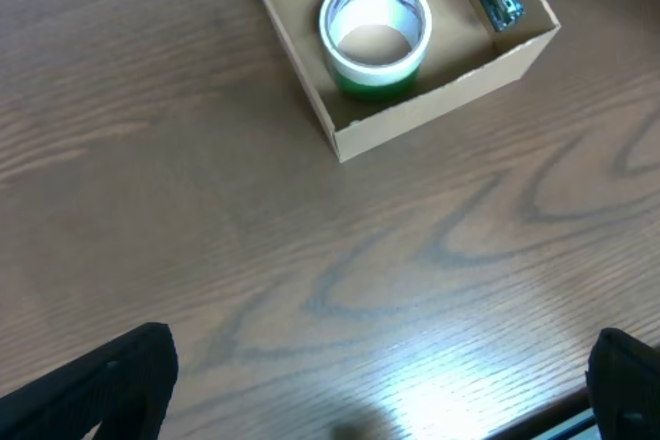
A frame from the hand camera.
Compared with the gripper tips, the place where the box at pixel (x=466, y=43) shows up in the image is higher.
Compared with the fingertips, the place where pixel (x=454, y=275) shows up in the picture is higher.
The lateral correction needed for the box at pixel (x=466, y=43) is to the right.
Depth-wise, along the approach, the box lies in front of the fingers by 385 mm.
